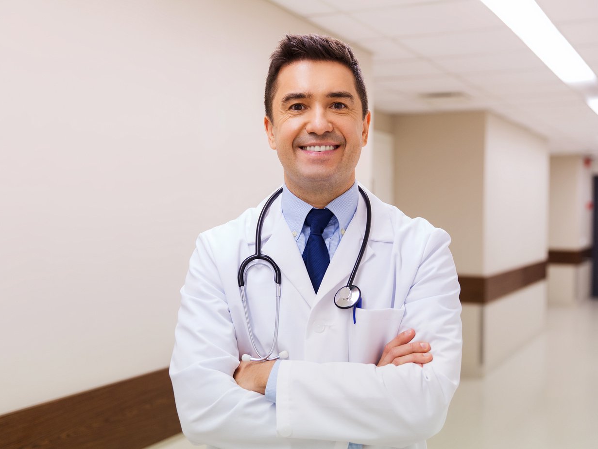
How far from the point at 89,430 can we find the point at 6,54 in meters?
1.45

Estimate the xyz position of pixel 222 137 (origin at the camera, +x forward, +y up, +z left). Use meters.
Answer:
(3.06, 0.43, 0.38)

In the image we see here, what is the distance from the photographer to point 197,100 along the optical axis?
2899mm

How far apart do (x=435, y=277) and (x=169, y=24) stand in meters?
1.81

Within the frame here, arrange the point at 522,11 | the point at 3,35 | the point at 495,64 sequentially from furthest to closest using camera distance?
the point at 495,64, the point at 522,11, the point at 3,35

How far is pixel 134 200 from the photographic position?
260 cm

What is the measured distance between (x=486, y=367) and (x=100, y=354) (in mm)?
4955

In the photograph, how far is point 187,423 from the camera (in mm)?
1434

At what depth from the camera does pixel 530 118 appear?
23.1 ft

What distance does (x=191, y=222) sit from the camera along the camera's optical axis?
9.53 feet

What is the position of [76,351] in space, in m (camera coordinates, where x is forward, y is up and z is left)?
(2.37, -0.49, 0.86)

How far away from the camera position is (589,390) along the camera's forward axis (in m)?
5.63

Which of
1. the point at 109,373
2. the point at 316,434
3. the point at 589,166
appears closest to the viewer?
the point at 316,434

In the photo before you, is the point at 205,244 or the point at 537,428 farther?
the point at 537,428

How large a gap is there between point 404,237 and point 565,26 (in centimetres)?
260

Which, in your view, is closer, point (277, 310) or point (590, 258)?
point (277, 310)

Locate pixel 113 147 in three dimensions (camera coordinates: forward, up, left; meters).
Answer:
(2.48, 0.31, 0.75)

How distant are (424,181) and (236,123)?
4.00 m

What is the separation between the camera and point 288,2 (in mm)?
3294

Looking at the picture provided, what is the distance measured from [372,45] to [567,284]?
341 inches

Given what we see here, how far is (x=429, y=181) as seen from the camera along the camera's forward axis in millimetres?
6761

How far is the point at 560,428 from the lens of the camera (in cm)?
456

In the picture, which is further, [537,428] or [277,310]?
[537,428]
